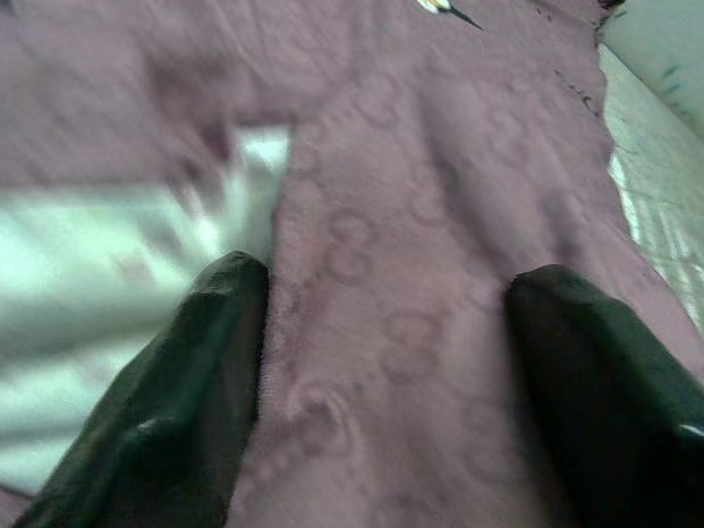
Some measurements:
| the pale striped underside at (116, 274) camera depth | 9cm |
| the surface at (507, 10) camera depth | 56cm |
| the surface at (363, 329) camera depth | 10cm |
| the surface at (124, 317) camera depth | 9cm |
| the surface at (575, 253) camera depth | 12cm |
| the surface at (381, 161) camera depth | 12cm |
